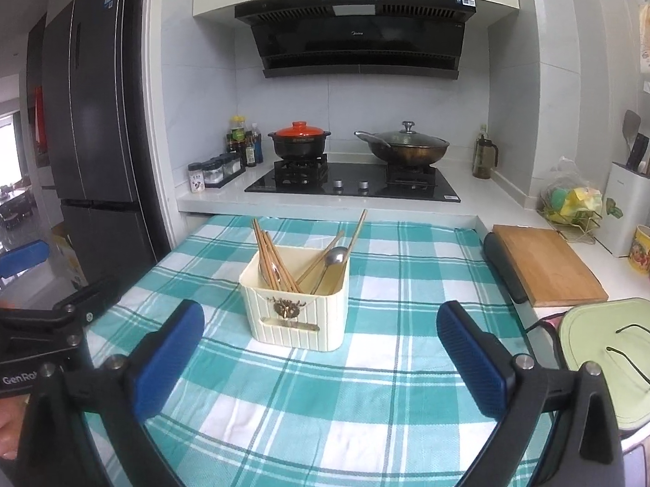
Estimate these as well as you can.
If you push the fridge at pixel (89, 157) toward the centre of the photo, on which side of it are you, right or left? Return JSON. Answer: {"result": "left"}
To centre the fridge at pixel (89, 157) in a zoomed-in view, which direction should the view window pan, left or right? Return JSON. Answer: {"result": "left"}
